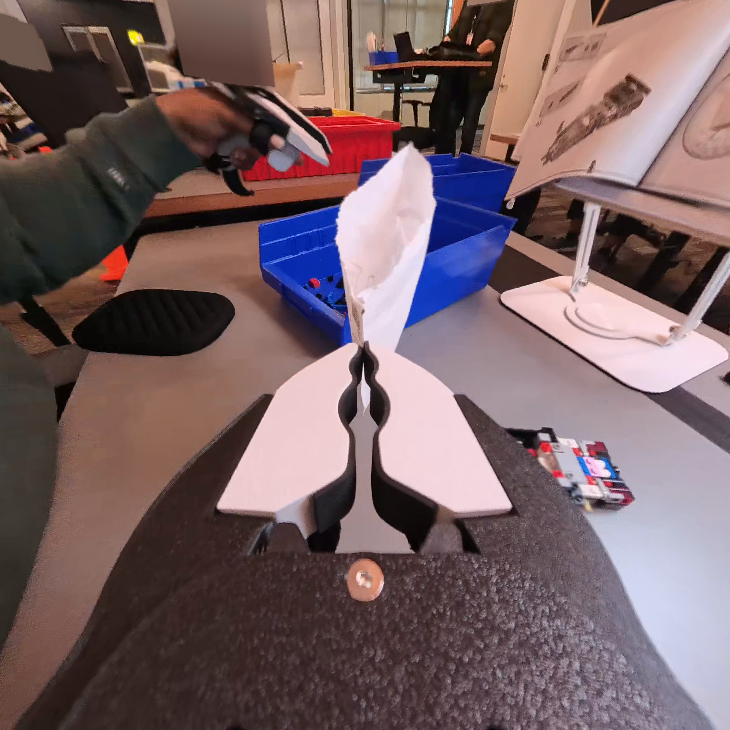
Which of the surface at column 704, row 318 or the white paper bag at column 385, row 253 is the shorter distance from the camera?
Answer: the white paper bag at column 385, row 253
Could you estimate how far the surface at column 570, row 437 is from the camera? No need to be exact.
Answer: 0.28 metres
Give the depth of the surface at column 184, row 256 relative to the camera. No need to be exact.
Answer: 0.58 metres
